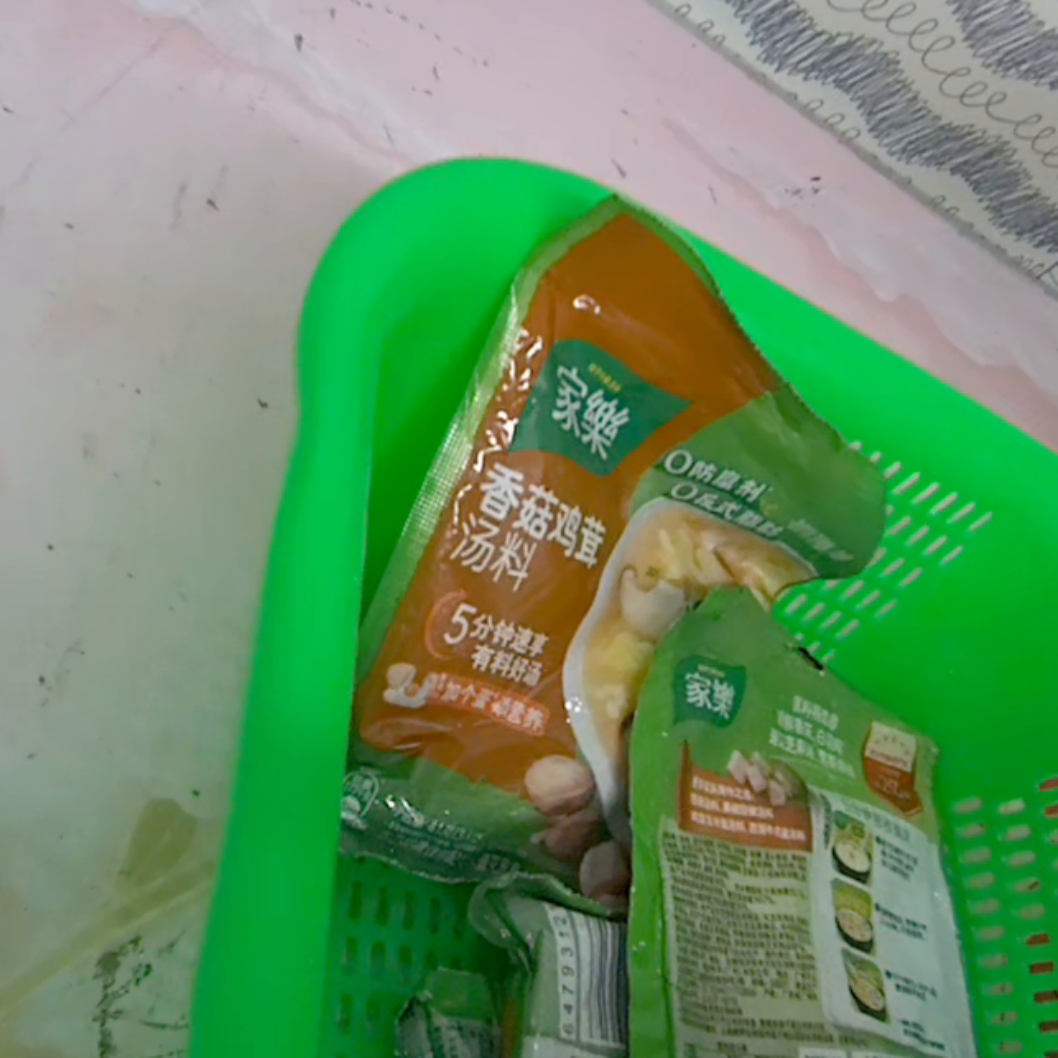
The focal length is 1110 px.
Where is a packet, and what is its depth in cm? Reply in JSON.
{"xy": [644, 479], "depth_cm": 27.3}
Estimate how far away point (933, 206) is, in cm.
58.1
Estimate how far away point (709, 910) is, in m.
0.261
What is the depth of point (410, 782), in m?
0.241
